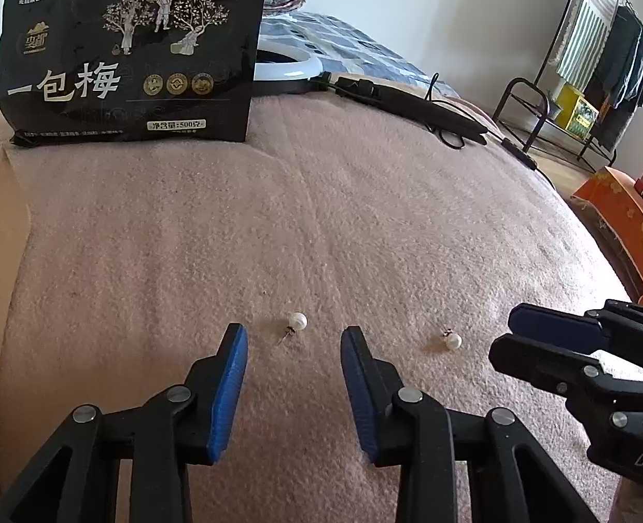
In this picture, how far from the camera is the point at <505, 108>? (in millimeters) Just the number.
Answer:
1713
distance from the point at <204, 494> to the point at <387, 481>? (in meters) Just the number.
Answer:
0.074
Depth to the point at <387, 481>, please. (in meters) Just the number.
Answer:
0.110
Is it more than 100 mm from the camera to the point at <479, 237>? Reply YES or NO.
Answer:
YES.
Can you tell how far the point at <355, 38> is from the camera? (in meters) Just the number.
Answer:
0.827
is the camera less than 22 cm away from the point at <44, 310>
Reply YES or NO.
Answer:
YES.
